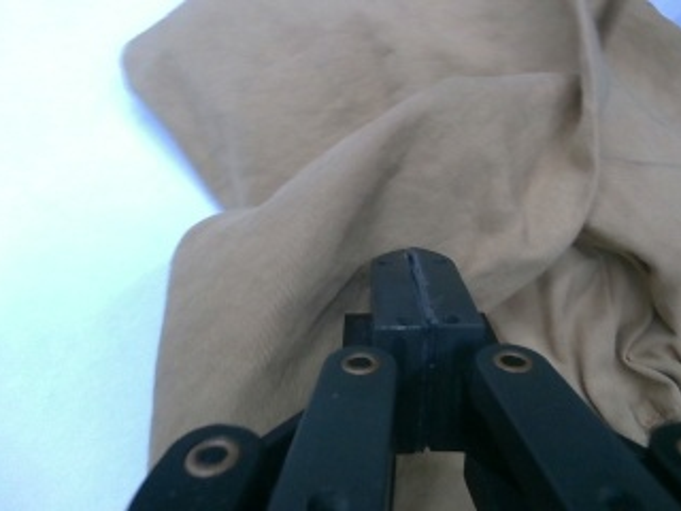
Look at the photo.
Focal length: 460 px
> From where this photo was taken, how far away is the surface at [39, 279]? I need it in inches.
6.6 inches
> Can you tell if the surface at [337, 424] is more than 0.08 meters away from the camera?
no
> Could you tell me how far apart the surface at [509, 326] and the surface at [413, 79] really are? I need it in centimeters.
10.8 centimeters
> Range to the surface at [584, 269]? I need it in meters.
0.159 meters
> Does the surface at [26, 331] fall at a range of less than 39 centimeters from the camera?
yes
